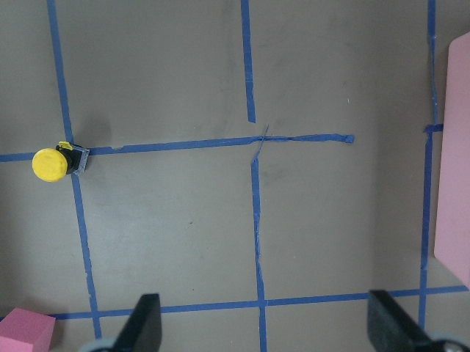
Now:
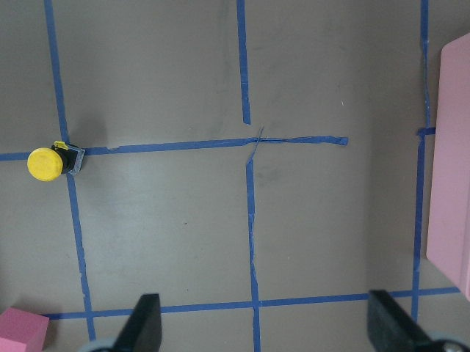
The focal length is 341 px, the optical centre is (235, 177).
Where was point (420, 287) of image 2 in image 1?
[428, 286]
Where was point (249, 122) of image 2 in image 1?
[254, 121]
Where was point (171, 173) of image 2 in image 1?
[176, 172]
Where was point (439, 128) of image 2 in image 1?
[447, 125]
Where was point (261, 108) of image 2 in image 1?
[265, 106]
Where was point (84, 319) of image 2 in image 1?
[90, 319]
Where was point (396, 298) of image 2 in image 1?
[400, 297]
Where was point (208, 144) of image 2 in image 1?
[213, 143]
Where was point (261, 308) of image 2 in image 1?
[267, 307]
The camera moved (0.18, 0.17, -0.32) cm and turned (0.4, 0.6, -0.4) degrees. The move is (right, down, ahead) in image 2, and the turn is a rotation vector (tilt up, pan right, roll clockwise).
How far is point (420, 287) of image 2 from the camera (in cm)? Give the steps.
Match in image 1: (428, 286)
Lens distortion: small
Without the rotation = (428, 286) rotated by (-0.4, -0.6, 0.4) degrees = (423, 289)
Parallax in x = 423 - 420 = 3 px, too small to triangulate
Depth ~ 49.4 cm
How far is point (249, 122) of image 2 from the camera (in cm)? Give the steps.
Match in image 1: (254, 121)
Lens distortion: small
Without the rotation = (254, 121) rotated by (-0.4, -0.6, 0.4) degrees = (251, 124)
Parallax in x = 251 - 249 = 2 px, too small to triangulate
Depth ~ 45.3 cm
